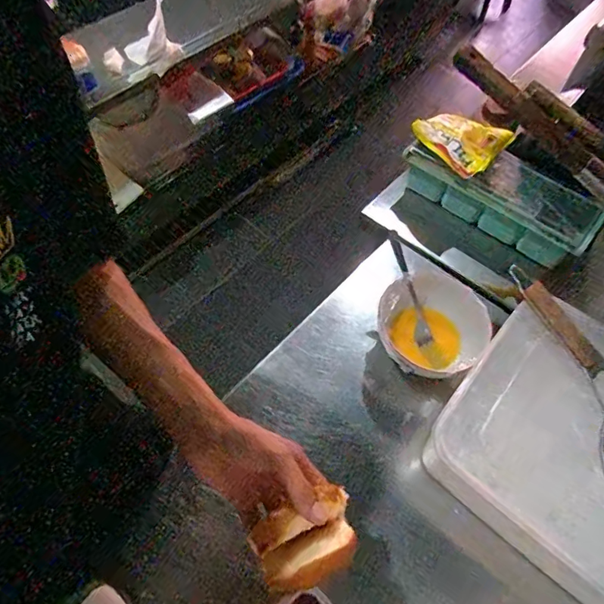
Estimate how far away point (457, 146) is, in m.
0.745
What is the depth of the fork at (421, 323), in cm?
63.7
